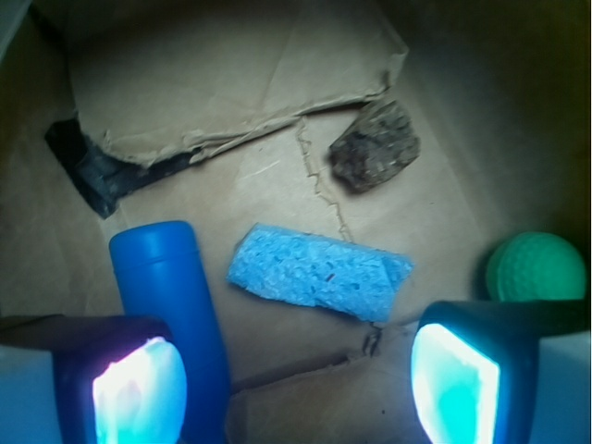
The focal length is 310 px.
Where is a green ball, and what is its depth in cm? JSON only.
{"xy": [536, 266], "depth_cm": 11.2}
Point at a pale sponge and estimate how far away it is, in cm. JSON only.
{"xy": [319, 272], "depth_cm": 11.9}
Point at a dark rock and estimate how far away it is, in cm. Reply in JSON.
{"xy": [375, 147], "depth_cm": 12.2}
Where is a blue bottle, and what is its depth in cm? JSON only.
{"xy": [171, 306], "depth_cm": 11.1}
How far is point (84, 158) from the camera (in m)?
0.128
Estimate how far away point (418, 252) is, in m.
0.143
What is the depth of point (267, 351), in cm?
13.9
